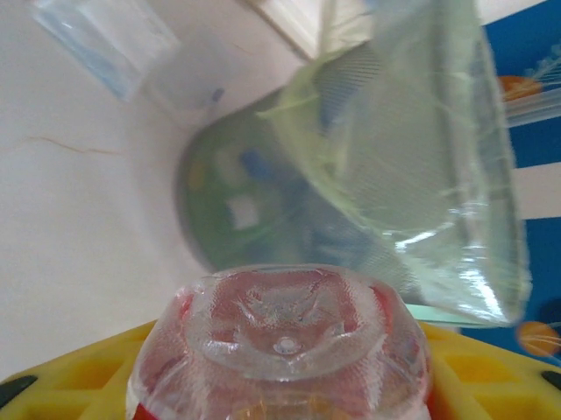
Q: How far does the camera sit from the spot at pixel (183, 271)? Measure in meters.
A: Approximately 0.364 meters.
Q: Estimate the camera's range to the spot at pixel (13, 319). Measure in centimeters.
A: Approximately 24.9 centimeters.
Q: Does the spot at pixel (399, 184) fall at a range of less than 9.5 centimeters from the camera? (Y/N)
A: N.
